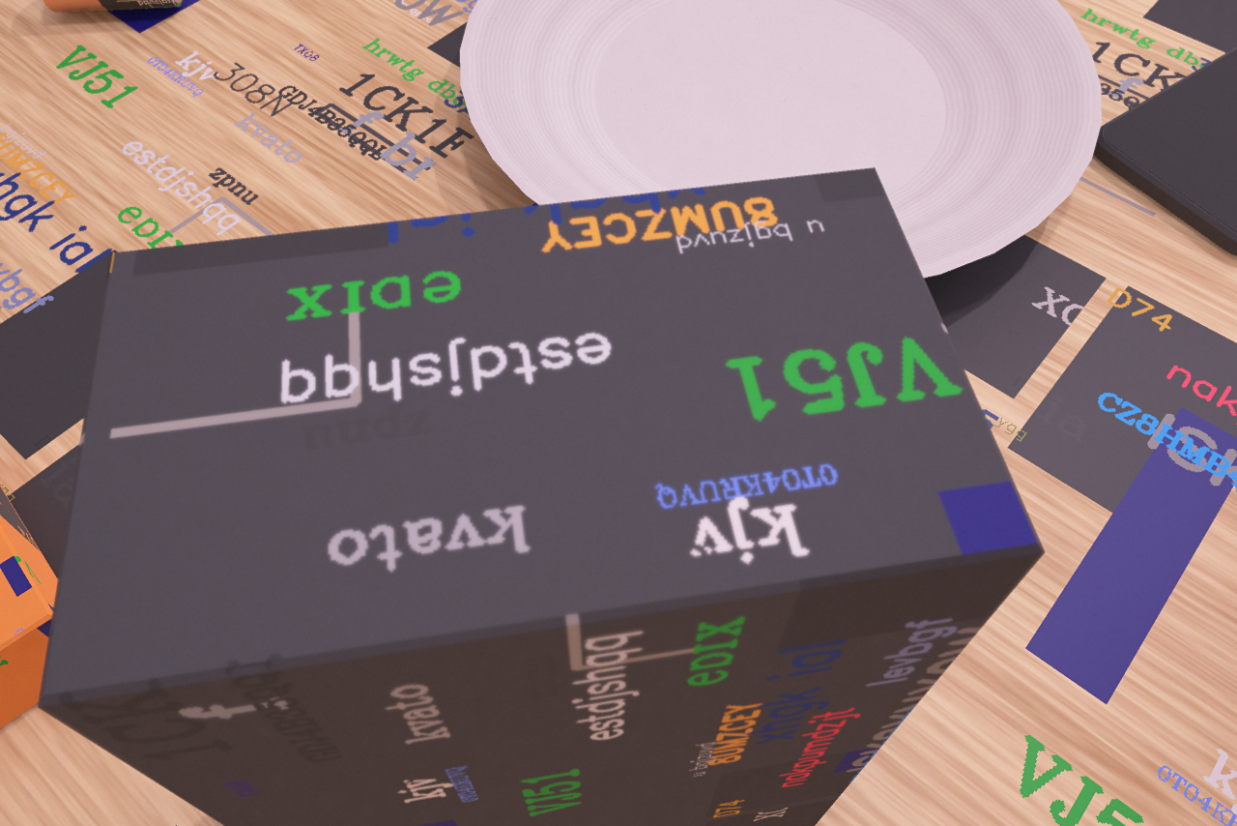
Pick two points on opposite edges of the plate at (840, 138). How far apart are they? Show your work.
Physical size ≈ 21.2 cm
Endpoints: (481, 138), (1096, 138)
Apparent size = 1096 − 481 = 615 px
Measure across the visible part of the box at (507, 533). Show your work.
Physical size ≈ 10.0 cm
Endpoints: (57, 584), (1011, 477)
Apparent size = √((1011 − 57)² + (584 − 477)²) = 960 px
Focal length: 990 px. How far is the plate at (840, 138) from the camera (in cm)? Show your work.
Distance from the camera = focal length × physical size / apparent size = 990 × 21.2 / 615 = 34.1 cm
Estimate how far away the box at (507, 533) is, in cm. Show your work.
Distance from the camera = focal length × physical size / apparent size = 990 × 10.0 / 960 = 10.3 cm
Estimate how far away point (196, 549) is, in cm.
10.2
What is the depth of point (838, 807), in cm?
24.0
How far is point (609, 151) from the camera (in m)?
0.360
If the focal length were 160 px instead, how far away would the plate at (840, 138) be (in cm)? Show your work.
Distance from the camera = focal length × physical size / apparent size = 160 × 21.2 / 615 = 5.5 cm
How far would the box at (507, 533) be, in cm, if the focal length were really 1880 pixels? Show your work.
Distance from the camera = focal length × physical size / apparent size = 1880 × 10.0 / 960 = 19.6 cm
